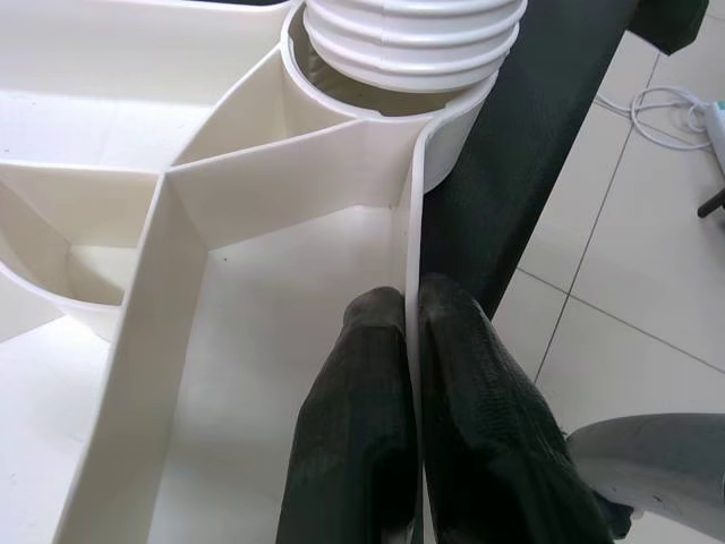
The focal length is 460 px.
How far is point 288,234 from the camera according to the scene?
152 mm

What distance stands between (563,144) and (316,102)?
103 millimetres

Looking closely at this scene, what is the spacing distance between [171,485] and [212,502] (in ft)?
0.040

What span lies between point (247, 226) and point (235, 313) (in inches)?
1.11

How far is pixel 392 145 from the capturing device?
0.128 meters

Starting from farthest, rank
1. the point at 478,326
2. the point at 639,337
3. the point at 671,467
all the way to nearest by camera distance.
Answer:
the point at 639,337, the point at 671,467, the point at 478,326

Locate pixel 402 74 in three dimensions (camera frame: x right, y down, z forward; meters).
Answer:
(0.010, -0.050, 0.116)

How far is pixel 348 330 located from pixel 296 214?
75mm

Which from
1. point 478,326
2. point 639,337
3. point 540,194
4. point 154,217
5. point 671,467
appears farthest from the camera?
point 639,337

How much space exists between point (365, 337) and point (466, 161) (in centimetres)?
11.6

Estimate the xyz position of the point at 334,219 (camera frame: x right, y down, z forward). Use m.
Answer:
(-0.010, -0.017, 0.153)

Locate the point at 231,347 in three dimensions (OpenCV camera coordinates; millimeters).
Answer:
(-39, 22, 135)

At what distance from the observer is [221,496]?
0.120m

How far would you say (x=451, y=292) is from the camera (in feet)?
0.272

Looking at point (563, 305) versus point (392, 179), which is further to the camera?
point (563, 305)

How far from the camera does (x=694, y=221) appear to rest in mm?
968

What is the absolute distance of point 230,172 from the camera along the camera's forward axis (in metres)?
0.126

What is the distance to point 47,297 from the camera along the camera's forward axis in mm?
125

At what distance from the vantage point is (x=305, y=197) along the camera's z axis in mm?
143

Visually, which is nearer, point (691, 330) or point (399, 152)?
point (399, 152)

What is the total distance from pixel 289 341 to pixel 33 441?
0.273 ft

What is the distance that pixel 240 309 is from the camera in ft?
0.462

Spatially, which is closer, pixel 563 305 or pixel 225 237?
pixel 225 237
